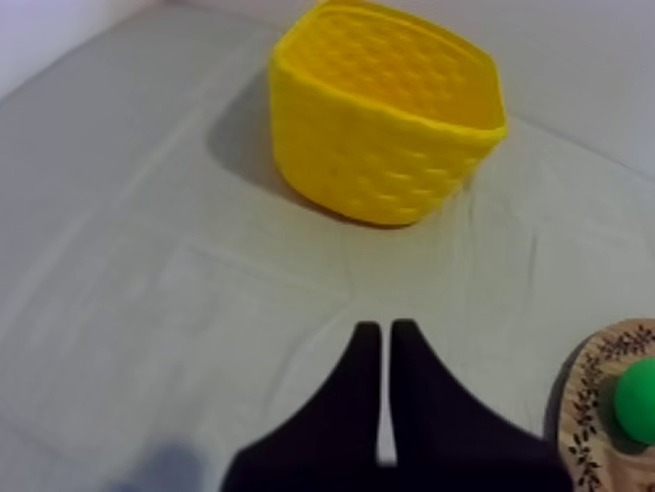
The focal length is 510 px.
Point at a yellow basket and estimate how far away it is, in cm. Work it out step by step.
Location: (371, 169)
Endpoints: (268, 66), (480, 162)
Size in pixels = sqrt((480 - 268)^2 + (162 - 66)^2) = 233 px
Physical size ≈ 18.0 cm
Distance from the camera = focal length * physical size / size in pixels = 510 * 18.0 / 233 = 39.4 cm
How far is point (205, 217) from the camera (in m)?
0.391
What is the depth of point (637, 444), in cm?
34.3
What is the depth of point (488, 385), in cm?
35.2
